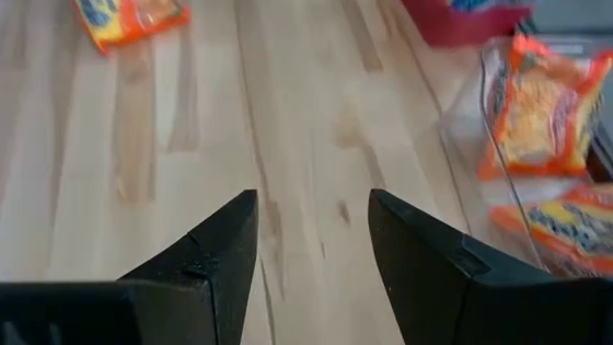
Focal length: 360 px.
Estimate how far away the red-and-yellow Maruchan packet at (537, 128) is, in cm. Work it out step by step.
True span ≈ 11.7 cm
Edges: (525, 173), (558, 55)
Span in the image = sqrt((558 - 525)^2 + (173 - 55)^2) = 123 px
Distance = focal length * true span / span in the image = 360 * 11.7 / 123 = 34.2 cm
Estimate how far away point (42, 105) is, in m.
0.36
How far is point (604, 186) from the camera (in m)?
0.31
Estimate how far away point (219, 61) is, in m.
0.41
